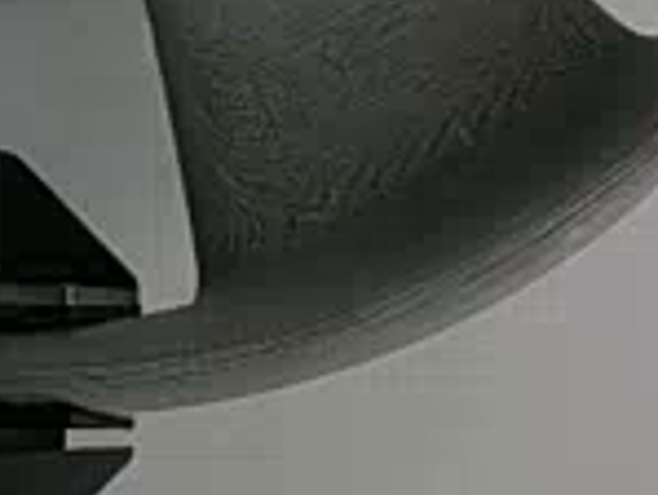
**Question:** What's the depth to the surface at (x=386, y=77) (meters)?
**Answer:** Looking through the camera, the surface at (x=386, y=77) is about 0.164 meters away.

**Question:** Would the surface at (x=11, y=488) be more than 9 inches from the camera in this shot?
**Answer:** no

